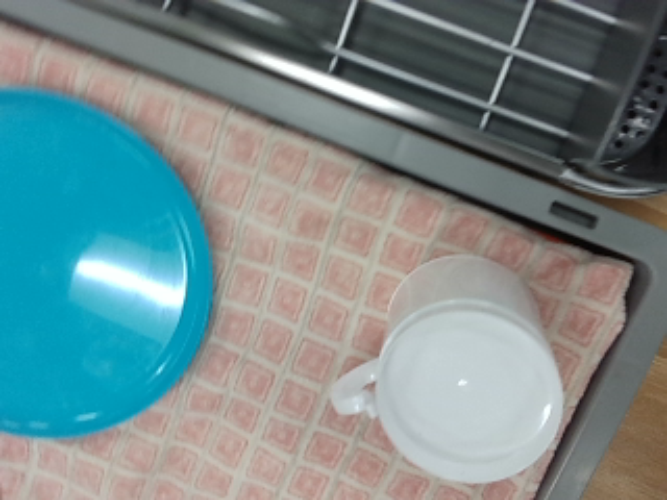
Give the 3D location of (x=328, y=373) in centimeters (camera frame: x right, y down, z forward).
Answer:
(-0.8, 6.0, 30.9)

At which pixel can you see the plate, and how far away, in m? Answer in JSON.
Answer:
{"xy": [84, 261], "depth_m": 0.312}

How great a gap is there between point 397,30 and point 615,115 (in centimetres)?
15.2

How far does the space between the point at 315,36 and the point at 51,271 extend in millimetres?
177

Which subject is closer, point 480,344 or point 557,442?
point 480,344

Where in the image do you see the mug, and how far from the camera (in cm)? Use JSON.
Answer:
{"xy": [476, 392], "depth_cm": 23.3}

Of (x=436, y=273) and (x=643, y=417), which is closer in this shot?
(x=436, y=273)

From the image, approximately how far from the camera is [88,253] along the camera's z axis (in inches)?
12.24

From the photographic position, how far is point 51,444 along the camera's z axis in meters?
0.339

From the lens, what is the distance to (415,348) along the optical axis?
0.758 ft

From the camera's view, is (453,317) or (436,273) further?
(436,273)

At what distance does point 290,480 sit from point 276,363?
0.064 meters

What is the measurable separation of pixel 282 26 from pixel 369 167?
0.269 ft

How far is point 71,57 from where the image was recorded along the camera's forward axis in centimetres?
29.2

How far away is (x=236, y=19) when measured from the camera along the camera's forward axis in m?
0.351

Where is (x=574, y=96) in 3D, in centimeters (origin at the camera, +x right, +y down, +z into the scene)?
(12.0, -8.0, 33.6)

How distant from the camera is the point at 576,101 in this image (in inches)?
13.24

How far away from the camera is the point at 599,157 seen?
231 mm

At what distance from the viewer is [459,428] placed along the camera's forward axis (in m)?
0.236
